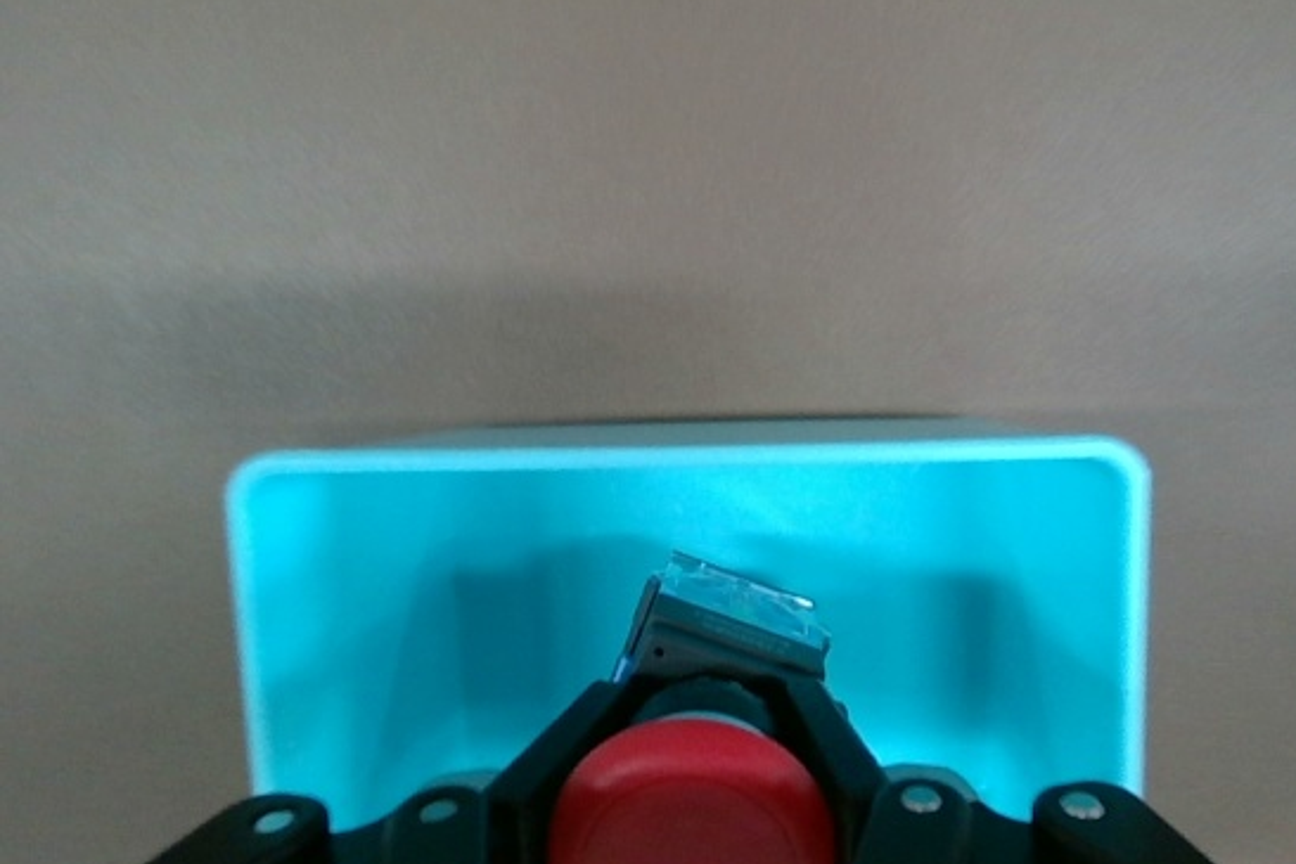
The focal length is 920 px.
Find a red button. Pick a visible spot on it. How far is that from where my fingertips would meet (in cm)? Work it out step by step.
Where the fingertips would meet: at (707, 726), depth ≈ 16.4 cm
Red button: at (693, 829), depth ≈ 11.5 cm
Forward = object depth - fingertip depth = 11.5 - 16.4 = -4.9 cm
Right of the fingertips ≈ 0.1 cm
Down from the fingertips ≈ -0.6 cm
Straight-line distance = sqrt(forward^2 + right^2 + down^2) = sqrt((-4.9)^2 + 0.1^2 + (-0.6)^2) = 4.9 cm
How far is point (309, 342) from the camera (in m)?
0.211
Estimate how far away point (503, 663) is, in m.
0.217
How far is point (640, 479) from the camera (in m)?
0.213
